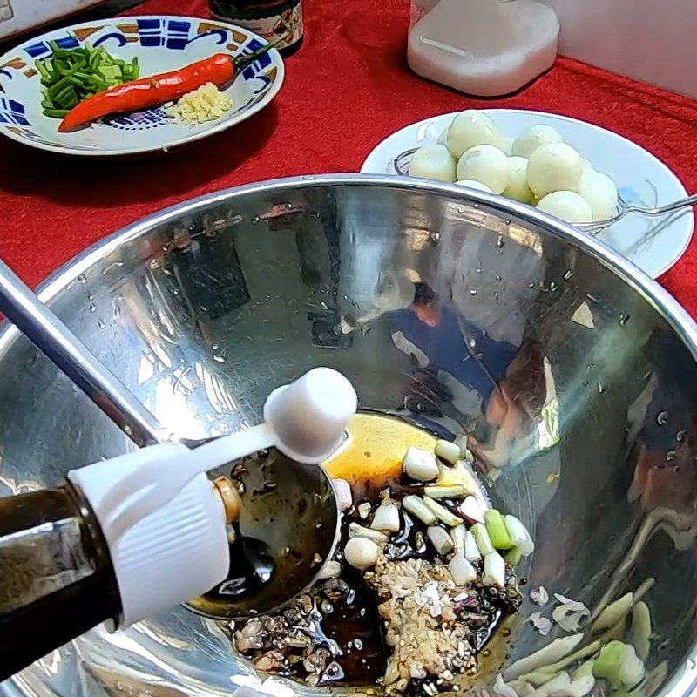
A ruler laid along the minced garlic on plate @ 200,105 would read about 3 centimetres.
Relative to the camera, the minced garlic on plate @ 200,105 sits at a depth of 74 centimetres.
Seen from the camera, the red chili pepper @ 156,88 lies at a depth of 76 centimetres.
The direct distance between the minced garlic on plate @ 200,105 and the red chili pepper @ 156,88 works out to 3 centimetres.
